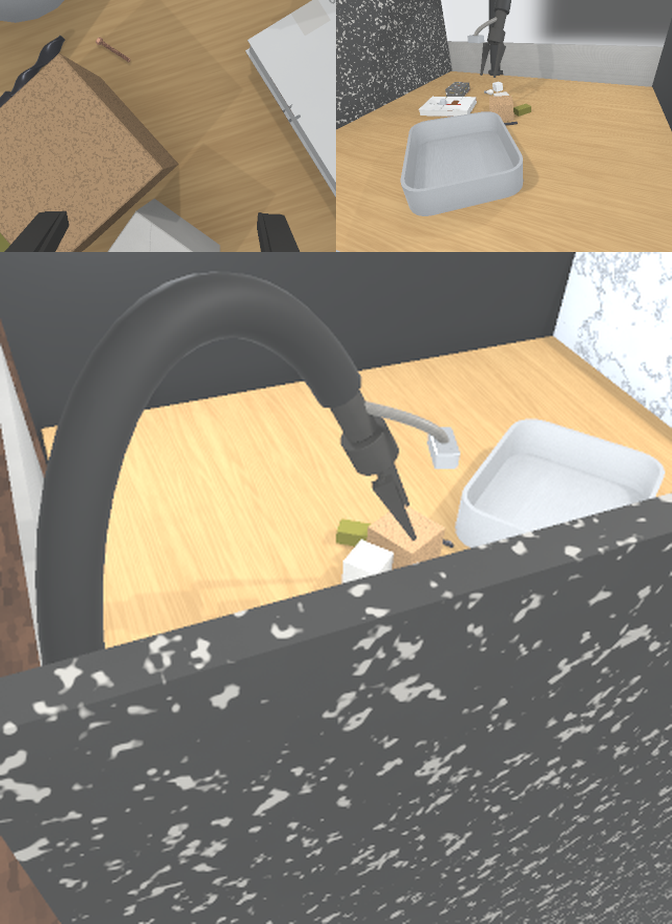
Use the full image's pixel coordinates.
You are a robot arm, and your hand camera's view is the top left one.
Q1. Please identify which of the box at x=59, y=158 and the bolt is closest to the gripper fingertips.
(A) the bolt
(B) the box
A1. B

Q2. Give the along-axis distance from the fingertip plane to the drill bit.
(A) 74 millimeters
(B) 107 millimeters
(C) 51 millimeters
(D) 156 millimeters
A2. D

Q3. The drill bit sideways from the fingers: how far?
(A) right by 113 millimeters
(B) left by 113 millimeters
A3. B

